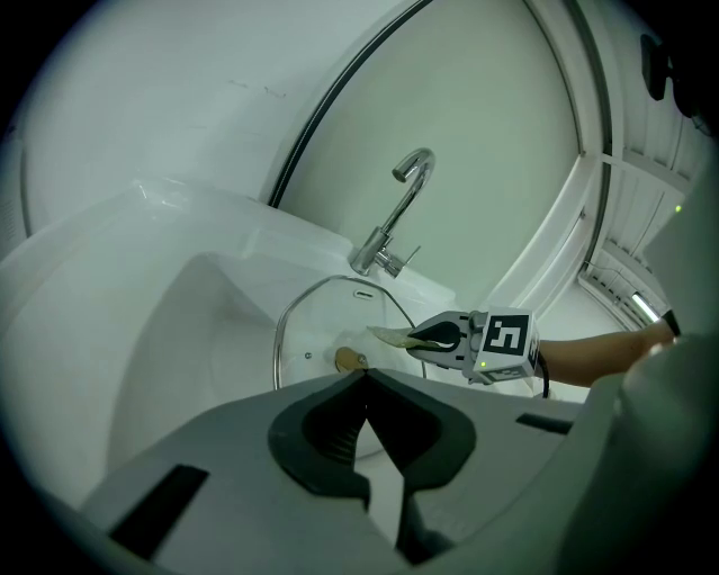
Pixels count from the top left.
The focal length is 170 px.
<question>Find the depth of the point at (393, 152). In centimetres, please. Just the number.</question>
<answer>42.3</answer>
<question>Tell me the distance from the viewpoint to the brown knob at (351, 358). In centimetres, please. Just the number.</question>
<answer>29.9</answer>
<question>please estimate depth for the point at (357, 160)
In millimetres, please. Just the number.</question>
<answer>412</answer>
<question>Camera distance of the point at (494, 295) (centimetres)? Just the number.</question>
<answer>120.2</answer>
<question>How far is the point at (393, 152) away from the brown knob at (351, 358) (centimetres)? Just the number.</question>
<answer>56.0</answer>
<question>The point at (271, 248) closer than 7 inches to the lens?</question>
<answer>Nope</answer>
